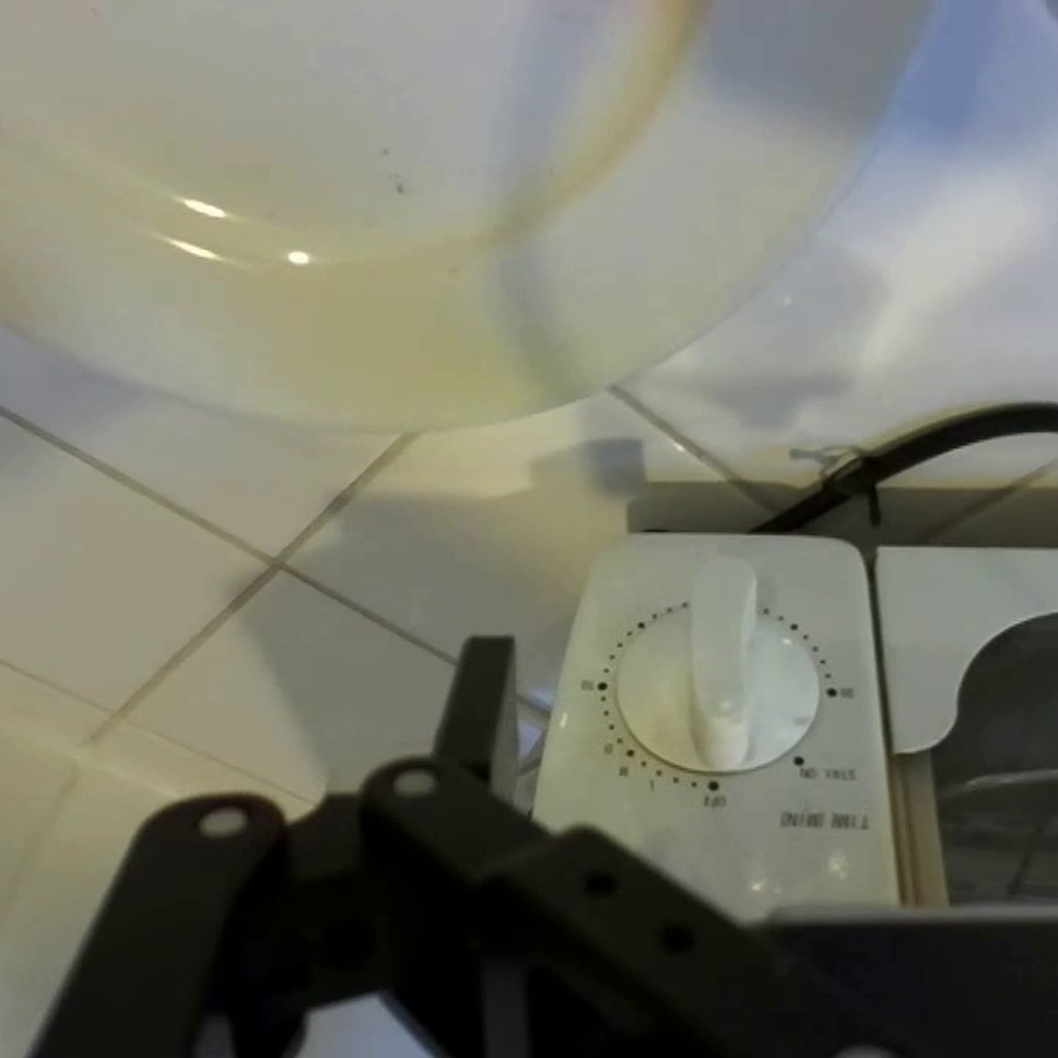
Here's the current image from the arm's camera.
Do you know how wide the white round knob is?
(A) 1.3 centimeters
(B) 0.8 centimeters
(C) 3.4 centimeters
(D) 2.1 centimeters

(C) 3.4 centimeters

What is the depth value of the white round knob?
(A) 4.8 centimeters
(B) 9.6 centimeters
(C) 19.1 centimeters

(C) 19.1 centimeters

